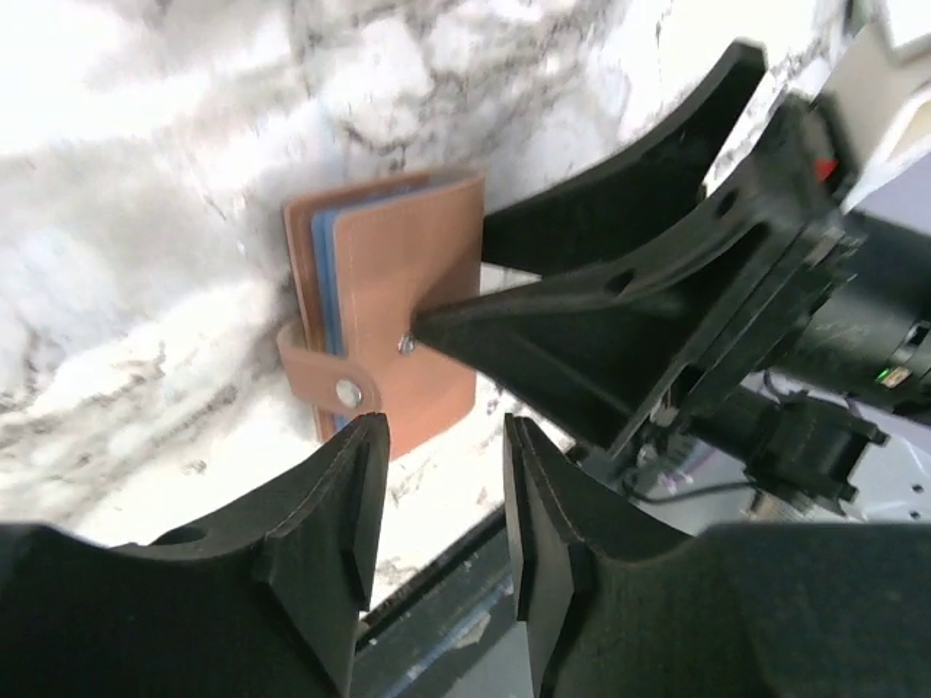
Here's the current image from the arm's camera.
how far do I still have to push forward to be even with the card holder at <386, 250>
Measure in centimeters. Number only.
6.2
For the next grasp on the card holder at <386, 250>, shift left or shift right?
left
